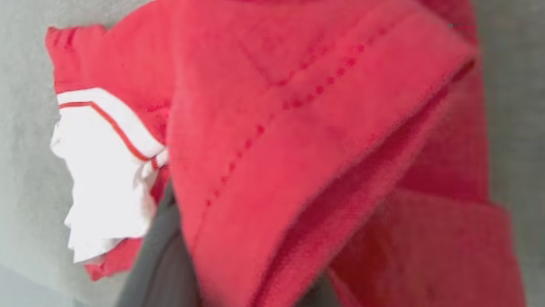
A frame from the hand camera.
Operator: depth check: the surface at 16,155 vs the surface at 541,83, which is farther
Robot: surface at 16,155
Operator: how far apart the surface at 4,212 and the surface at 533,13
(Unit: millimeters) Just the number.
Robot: 557
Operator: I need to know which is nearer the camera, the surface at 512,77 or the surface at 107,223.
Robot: surface at 512,77
